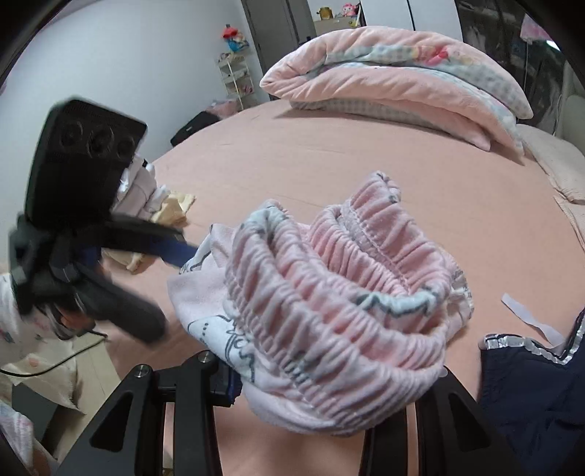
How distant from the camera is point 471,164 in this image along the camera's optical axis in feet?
1.168

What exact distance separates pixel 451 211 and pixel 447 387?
304 millimetres

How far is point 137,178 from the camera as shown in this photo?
301 mm

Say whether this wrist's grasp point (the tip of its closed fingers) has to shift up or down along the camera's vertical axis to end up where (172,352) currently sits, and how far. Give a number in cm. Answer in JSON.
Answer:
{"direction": "down", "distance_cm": 7.4}

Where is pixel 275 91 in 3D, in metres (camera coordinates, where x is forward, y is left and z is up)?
(0.723, 0.067, 0.630)

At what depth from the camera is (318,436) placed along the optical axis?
13.3 centimetres

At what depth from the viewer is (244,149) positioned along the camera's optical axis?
2.059 feet

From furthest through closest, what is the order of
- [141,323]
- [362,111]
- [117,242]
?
[362,111], [117,242], [141,323]

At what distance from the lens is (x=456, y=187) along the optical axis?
30.9 centimetres

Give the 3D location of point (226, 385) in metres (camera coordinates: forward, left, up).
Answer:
(0.067, 0.023, -0.046)

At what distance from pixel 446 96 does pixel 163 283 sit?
75.4cm

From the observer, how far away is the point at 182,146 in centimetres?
91.2

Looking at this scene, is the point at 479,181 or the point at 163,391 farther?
the point at 479,181

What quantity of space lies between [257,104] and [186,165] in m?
2.203

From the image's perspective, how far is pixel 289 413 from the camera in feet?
0.195

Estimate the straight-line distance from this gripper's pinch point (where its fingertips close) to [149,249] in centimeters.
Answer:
12.3

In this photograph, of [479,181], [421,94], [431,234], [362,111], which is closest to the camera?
[431,234]

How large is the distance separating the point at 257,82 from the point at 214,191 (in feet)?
8.452

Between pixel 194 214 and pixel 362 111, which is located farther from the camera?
pixel 362 111

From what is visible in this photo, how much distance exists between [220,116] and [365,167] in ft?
7.122

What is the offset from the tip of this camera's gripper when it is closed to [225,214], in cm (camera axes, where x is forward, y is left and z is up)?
(25.2, 11.9, 10.4)

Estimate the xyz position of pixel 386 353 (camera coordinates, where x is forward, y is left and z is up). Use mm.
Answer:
(56, -27, -29)

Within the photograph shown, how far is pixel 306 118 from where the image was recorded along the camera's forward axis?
769 millimetres

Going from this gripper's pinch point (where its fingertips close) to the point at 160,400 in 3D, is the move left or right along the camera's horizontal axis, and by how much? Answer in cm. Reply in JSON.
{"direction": "left", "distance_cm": 5.0}

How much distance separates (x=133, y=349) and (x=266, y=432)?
0.197 meters

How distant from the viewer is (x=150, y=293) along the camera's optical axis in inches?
11.11

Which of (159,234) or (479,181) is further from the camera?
(479,181)
